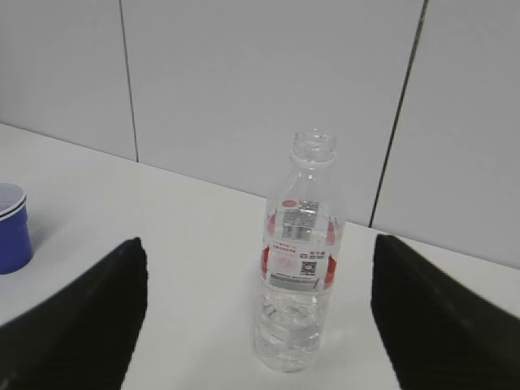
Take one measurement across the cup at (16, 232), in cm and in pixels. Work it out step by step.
Real size ≈ 9.2 cm
Endpoints: (16, 184), (16, 270)
Size in pixels = 270 - 184 = 86 px
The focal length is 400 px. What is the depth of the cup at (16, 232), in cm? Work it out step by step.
Distance from the camera = focal length · real size / size in pixels = 400 · 9.2 / 86 = 42.8 cm
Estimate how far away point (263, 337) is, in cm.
33.4
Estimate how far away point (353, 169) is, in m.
0.519
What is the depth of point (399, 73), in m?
0.447
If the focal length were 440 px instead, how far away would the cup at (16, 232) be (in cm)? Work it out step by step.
Distance from the camera = focal length · real size / size in pixels = 440 · 9.2 / 86 = 47.1 cm
